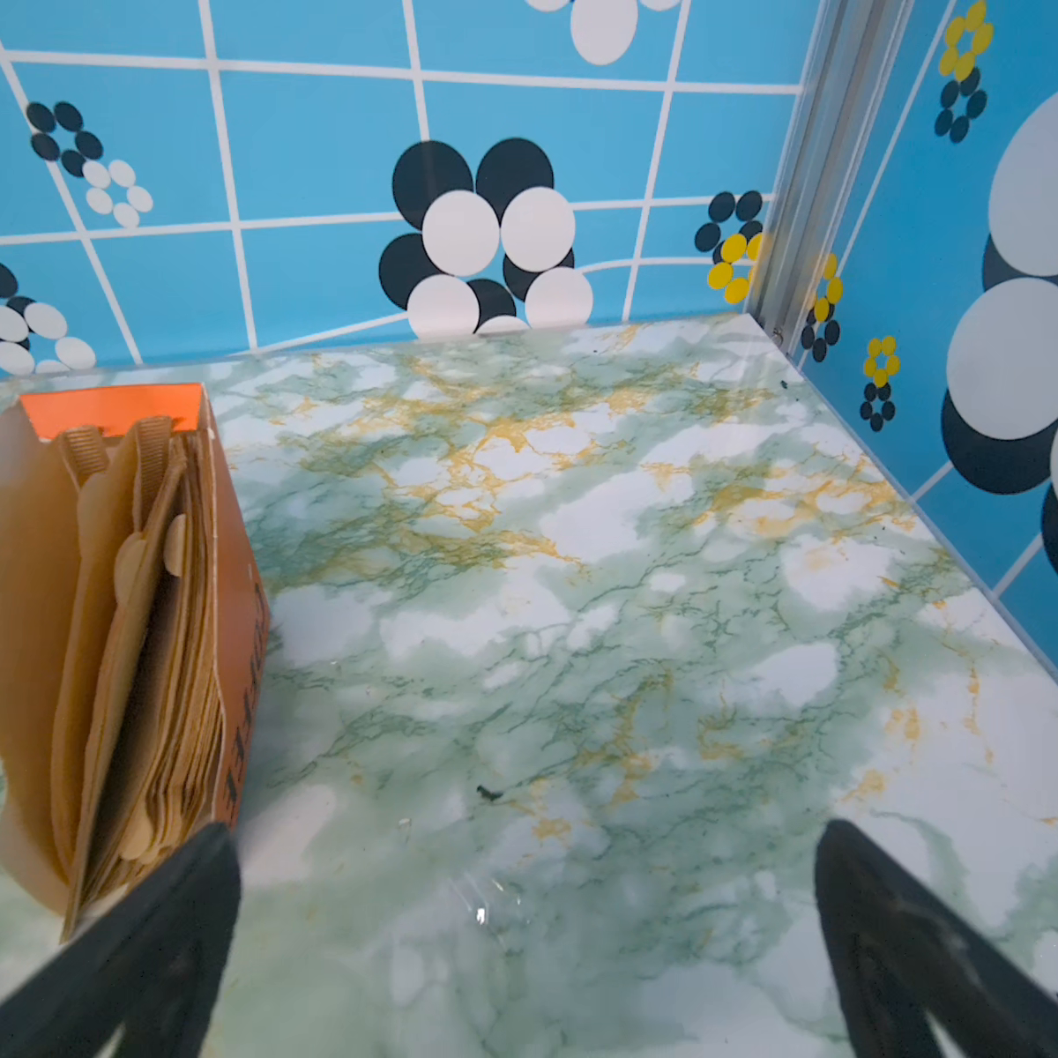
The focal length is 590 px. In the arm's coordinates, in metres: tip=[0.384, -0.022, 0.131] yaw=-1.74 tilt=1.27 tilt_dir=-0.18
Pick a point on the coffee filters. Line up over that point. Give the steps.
Coffee filters: pixel (144, 642)
Spot straight below the gripper: (517, 1000)
Offset right in the image ≈ -0.115 m
Offset up in the image ≈ 0.072 m
Image right, in the arm's axes = (cos(yaw), sin(yaw)) = (cos(-1.74), sin(-1.74)) = (-0.168, -0.986)
Image up, in the arm's axes = (-sin(yaw), cos(yaw)) = (0.986, -0.168)
Move = offset right · image right + offset up · image up = -0.115 · (-0.168, -0.986) + 0.072 · (0.986, -0.168) = (0.090, 0.101) m
Target = tip + move = (0.384, -0.022) + (0.090, 0.101) = (0.474, 0.079) m
Length of the move = √(0.090² + 0.101²) = 0.135 m
Lined up to begin with (within 0.02 m)? 0.135 ≥ 0.02, so no
